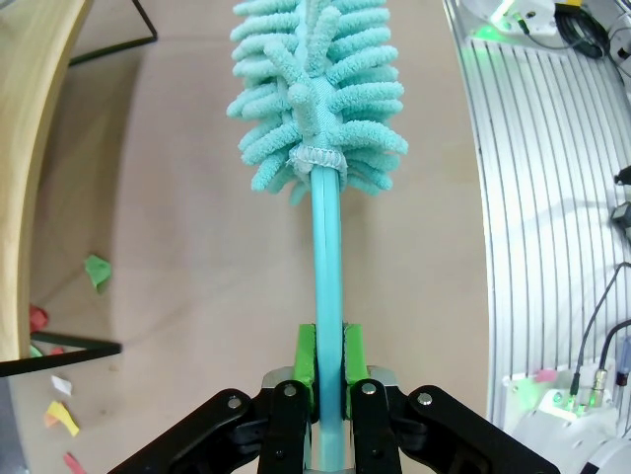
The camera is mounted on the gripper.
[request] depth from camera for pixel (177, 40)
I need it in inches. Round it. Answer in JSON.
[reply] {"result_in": 16}
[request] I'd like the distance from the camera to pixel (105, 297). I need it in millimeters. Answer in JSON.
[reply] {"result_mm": 352}
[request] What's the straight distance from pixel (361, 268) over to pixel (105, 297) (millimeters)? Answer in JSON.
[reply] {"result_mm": 285}
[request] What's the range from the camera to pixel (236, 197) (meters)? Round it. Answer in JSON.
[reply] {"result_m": 0.37}
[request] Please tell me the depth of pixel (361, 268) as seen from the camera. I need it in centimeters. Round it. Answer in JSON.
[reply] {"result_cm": 35}
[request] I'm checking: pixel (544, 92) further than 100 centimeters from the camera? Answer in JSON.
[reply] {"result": false}
